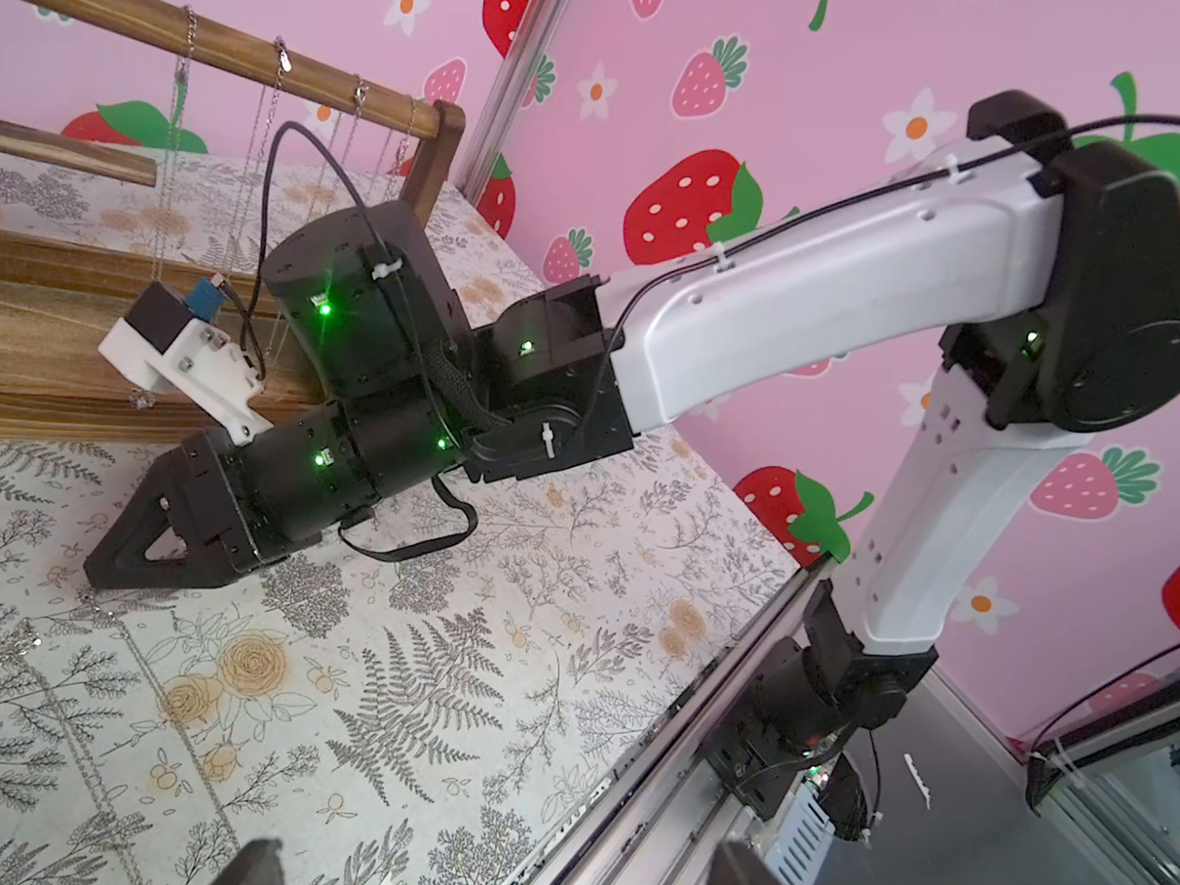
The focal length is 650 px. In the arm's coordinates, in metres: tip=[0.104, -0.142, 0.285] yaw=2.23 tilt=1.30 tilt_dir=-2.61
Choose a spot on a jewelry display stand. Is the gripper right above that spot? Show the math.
Jewelry display stand: at (3, 403)
Going straight down, the gripper lands: below the image
Gap right in the image ≈ -0.215 m
Gap up in the image ≈ 0.281 m
Image right, in the arm's axes = (cos(yaw), sin(yaw)) = (cos(2.23), sin(2.23)) = (-0.612, 0.790)
Image up, in the arm's axes = (-sin(yaw), cos(yaw)) = (-0.790, -0.612)
Move = gap right × image right + gap up × image up = -0.215 × (-0.612, 0.790) + 0.281 × (-0.790, -0.612) = (-0.090, -0.342) m
Goal = tip + move = (0.104, -0.142) + (-0.090, -0.342) = (0.014, -0.484) m
Distance to move = √((-0.090)² + (-0.342)²) = 0.354 m
Lined up (within 0.02 m)? 0.354 ≥ 0.02, so no
